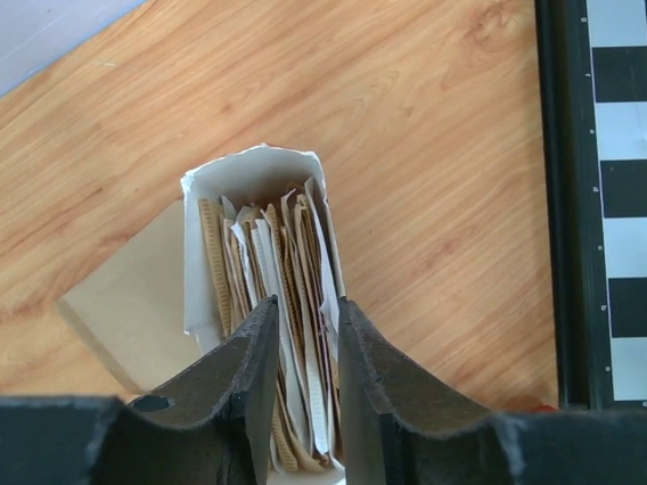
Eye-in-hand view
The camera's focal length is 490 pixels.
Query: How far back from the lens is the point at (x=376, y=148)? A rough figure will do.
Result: 34cm
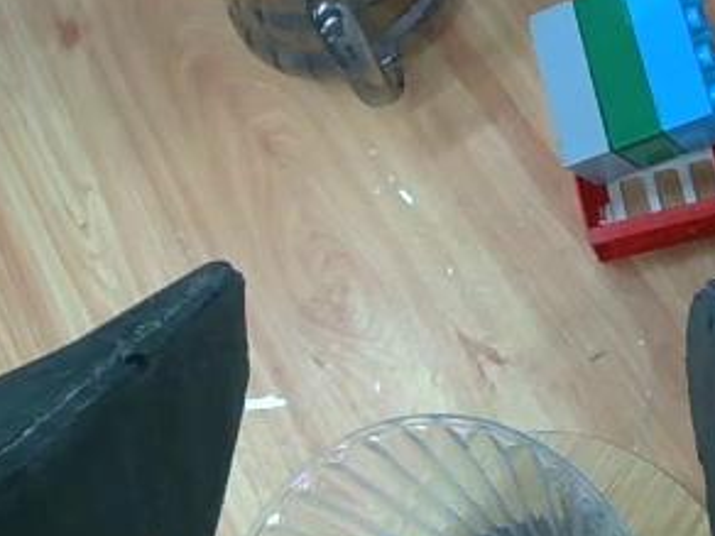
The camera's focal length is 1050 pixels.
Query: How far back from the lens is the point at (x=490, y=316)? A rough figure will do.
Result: 42cm
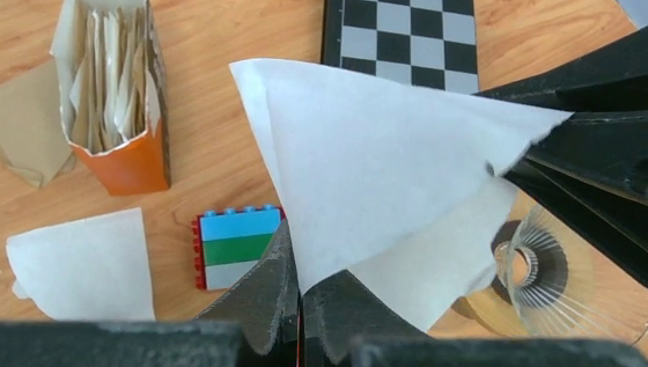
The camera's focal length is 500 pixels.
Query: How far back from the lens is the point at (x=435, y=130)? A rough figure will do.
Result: 12cm
